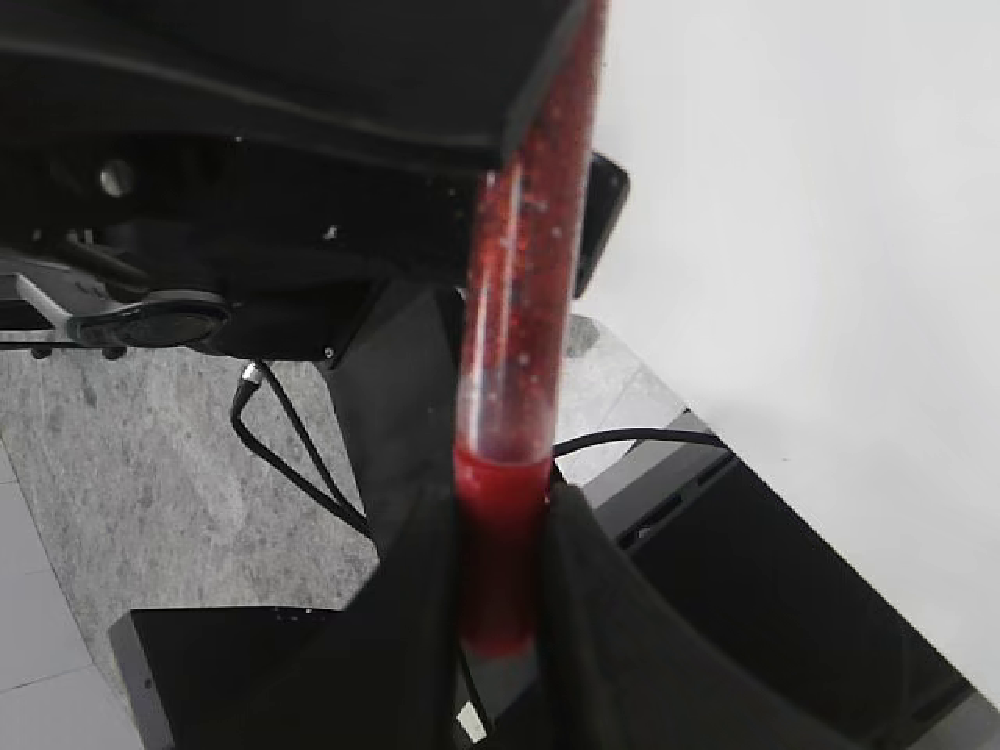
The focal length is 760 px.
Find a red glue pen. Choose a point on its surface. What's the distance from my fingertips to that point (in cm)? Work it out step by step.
Where the fingertips would meet: pixel (496, 505), depth ≈ 12.1 cm
Red glue pen: pixel (525, 238), depth ≈ 9.3 cm
Ahead = object depth - fingertip depth = 9.3 - 12.1 = -2.8 cm
Right of the fingertips ≈ 0.4 cm
Down from the fingertips ≈ -3.8 cm
Straight-line distance = sqrt(ahead^2 + right^2 + down^2) = sqrt((-2.8)^2 + 0.4^2 + (-3.8)^2) = 4.7 cm
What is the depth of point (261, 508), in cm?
165.5
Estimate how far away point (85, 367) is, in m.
2.27
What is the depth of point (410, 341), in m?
0.48
